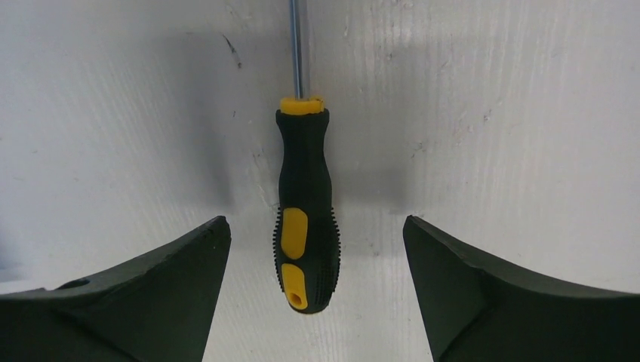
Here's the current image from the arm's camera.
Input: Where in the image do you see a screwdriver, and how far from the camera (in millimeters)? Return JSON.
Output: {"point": [305, 219], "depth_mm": 132}
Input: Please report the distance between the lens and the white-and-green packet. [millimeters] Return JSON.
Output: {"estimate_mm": null}
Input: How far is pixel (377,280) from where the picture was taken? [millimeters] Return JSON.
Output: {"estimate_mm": 181}
